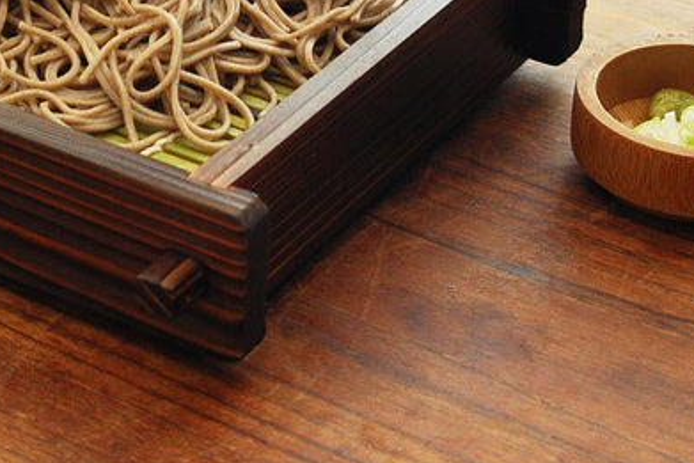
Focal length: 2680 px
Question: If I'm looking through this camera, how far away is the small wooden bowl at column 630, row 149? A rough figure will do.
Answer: approx. 70 centimetres

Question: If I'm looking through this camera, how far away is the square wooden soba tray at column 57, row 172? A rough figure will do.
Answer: approx. 66 centimetres

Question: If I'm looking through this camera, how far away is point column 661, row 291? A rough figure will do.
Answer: approx. 69 centimetres

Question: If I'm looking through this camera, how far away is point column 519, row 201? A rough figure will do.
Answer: approx. 72 centimetres

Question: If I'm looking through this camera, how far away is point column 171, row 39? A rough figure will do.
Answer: approx. 71 centimetres

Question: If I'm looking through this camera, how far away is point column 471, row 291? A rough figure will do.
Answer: approx. 69 centimetres

